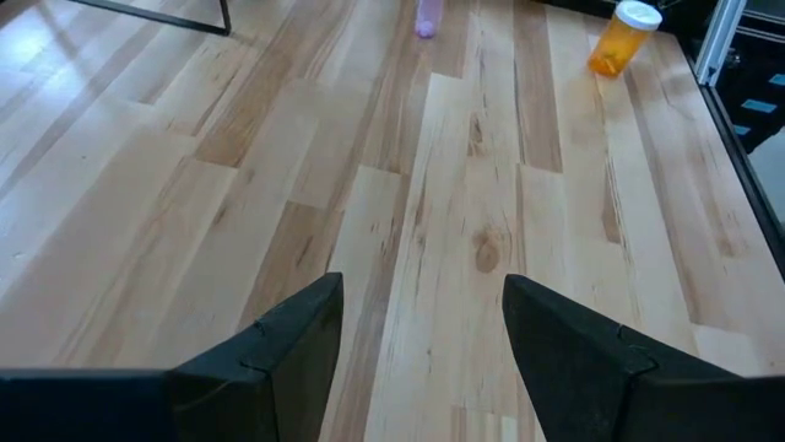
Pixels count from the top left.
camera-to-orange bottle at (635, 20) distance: 15.9 in
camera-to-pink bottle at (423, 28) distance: 17.3 in
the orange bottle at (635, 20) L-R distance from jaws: right: 9.3 in
